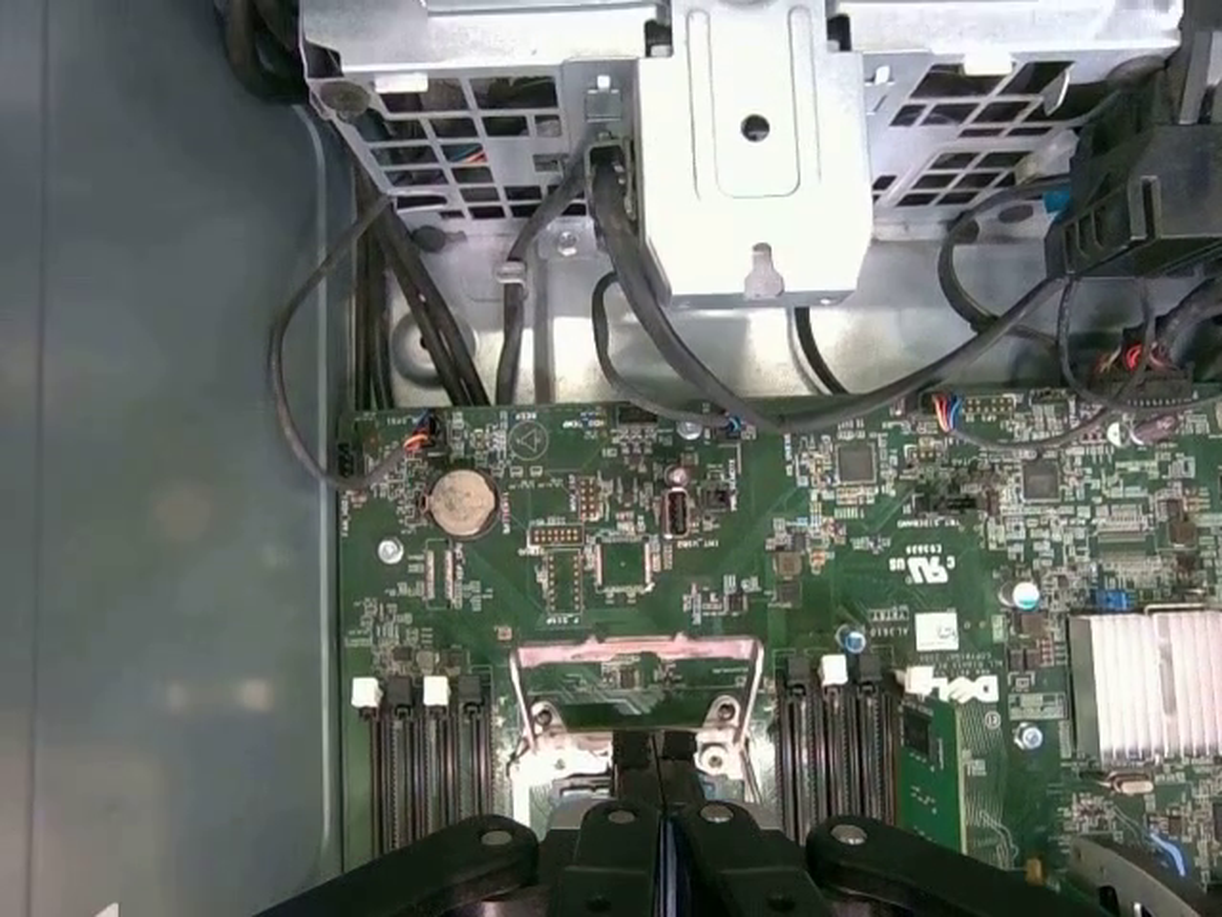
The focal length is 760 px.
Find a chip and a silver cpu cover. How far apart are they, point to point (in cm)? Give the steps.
Chip: at (854, 457), depth ≈ 23.7 cm
Silver cpu cover: at (1148, 669), depth ≈ 22.1 cm
Gap across the image ≈ 10.3 cm
Depth gap = 23.7 - 22.1 = 1.6 cm
Total distance = √(gap across the image² + depth gap²) = √(10.3² + 1.6²) = 10.4 cm
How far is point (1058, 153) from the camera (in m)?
0.21
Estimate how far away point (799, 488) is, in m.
0.24
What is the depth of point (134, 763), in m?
0.14
